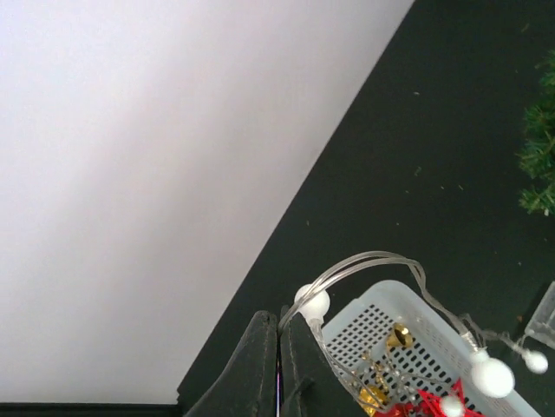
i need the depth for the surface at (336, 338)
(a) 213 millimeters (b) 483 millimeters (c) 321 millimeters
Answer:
b
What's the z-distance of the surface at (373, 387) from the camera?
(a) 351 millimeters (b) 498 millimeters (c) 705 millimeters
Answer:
b
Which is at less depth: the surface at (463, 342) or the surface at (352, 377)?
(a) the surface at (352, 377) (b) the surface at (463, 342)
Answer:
b
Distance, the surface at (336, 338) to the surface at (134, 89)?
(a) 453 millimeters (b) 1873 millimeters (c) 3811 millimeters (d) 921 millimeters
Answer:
a
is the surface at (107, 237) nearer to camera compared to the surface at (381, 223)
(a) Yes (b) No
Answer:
a
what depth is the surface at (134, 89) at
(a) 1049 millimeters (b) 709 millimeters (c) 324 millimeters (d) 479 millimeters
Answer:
d
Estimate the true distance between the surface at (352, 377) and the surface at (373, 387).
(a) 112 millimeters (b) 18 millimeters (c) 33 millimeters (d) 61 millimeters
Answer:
c
